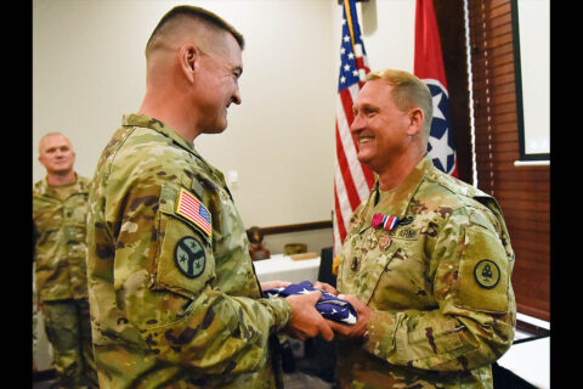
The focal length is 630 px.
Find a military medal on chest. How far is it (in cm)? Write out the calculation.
Position in the image: (385, 226)
Edge pixels: (383, 249), (384, 215)
Apparent span = √((384 − 383)² + (249 − 215)²) = 34 px
Real span ≈ 9.1 cm
Distance from the camera = focal length × real span ÷ apparent span = 630 × 9.1 ÷ 34 = 168.6 cm
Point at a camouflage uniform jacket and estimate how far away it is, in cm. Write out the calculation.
Position in the image: (61, 240)
Edge pixels: (61, 186), (61, 299)
Apparent span = 299 − 186 = 113 px
Real span ≈ 57.5 cm
Distance from the camera = focal length × real span ÷ apparent span = 630 × 57.5 ÷ 113 = 320.6 cm
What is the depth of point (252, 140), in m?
4.21
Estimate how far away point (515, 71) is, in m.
2.40
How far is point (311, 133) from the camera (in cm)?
439.8
